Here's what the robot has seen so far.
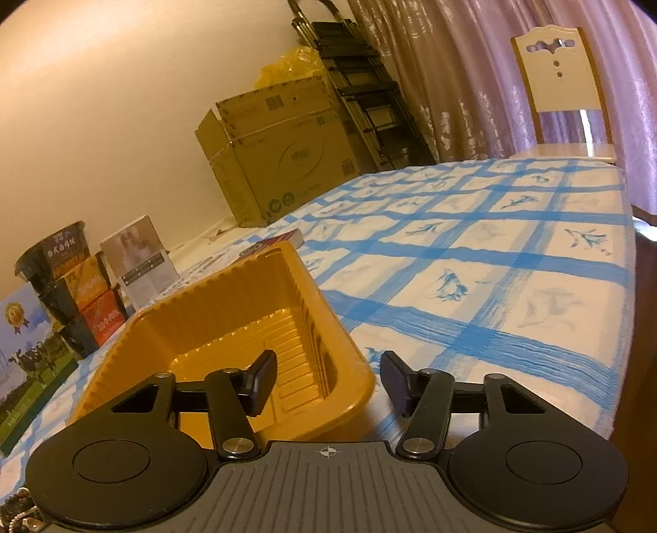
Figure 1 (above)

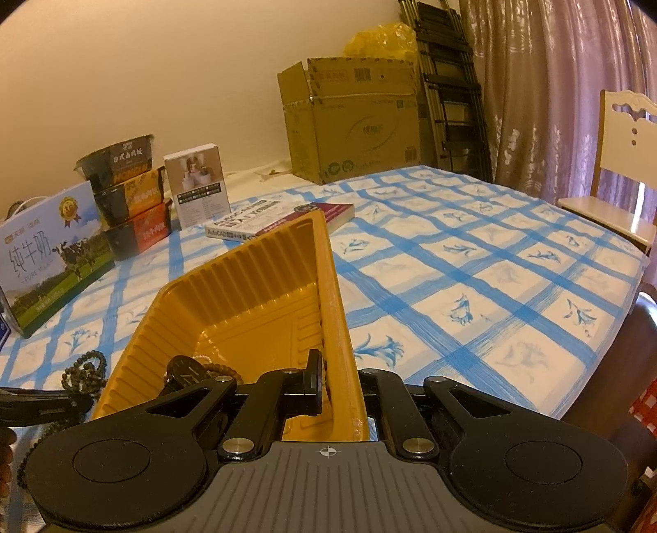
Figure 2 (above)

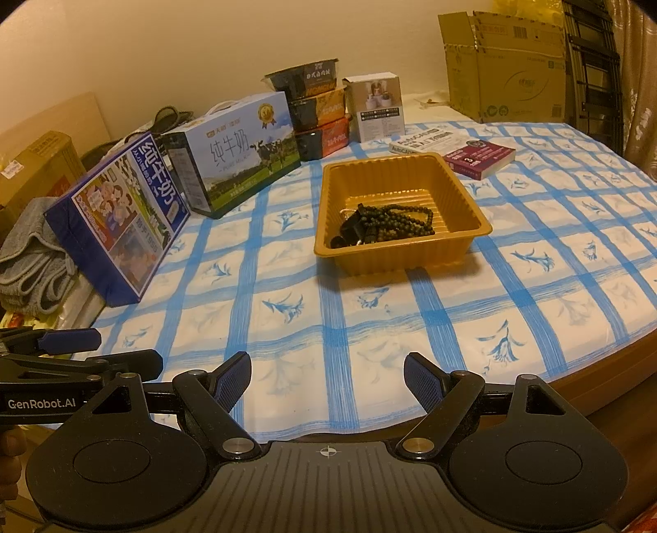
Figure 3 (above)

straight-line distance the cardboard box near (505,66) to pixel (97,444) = 45 inches
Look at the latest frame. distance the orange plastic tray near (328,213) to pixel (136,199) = 14 inches
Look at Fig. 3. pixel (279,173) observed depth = 27 inches
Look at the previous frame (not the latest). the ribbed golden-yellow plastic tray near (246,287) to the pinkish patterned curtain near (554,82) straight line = 66 inches
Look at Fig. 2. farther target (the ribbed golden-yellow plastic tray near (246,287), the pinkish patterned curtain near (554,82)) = the pinkish patterned curtain
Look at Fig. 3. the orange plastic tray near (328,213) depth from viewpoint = 17 inches
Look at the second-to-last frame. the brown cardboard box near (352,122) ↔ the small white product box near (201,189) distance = 20 inches
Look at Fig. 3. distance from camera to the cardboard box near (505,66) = 27 inches
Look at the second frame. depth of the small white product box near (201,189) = 26 inches
